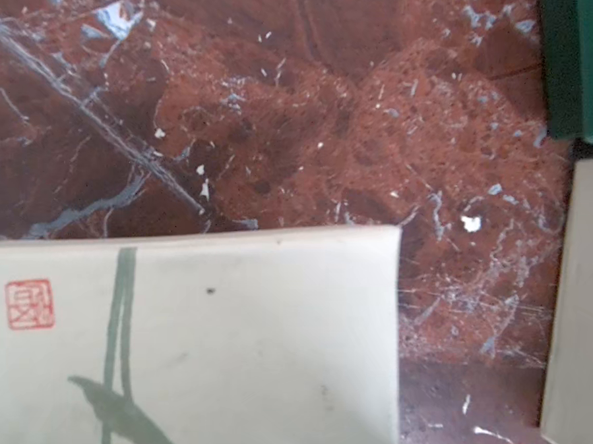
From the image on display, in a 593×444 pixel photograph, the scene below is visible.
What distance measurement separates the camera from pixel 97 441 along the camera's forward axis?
3.02 inches

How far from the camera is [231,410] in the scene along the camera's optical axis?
82 mm

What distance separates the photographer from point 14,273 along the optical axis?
73 mm

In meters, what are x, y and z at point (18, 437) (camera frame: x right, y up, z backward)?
(-0.052, -0.038, -0.073)

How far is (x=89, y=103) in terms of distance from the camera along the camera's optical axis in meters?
0.119

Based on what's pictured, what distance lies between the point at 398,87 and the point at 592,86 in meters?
0.050

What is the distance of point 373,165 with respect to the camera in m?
0.147

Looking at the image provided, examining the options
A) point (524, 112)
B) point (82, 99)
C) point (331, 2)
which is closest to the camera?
point (82, 99)

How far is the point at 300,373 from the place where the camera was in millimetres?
85

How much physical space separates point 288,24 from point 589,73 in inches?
3.32

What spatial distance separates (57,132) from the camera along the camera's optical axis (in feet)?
0.381

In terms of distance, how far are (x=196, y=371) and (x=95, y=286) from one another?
2.4cm

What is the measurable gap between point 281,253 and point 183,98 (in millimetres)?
66

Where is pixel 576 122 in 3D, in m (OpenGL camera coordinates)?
(0.079, 0.027, -0.154)

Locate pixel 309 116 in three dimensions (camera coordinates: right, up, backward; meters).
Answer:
(0.002, 0.030, -0.140)

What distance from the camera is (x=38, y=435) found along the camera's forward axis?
7.4 centimetres

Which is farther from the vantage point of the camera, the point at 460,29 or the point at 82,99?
the point at 460,29

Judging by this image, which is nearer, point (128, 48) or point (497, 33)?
point (128, 48)

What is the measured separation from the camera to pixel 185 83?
0.128 meters

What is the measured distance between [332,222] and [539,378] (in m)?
0.086

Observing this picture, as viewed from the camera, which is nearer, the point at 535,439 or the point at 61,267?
the point at 61,267

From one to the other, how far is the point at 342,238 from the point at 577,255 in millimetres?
106

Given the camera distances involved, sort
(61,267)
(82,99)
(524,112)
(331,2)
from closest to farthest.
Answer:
(61,267)
(82,99)
(331,2)
(524,112)
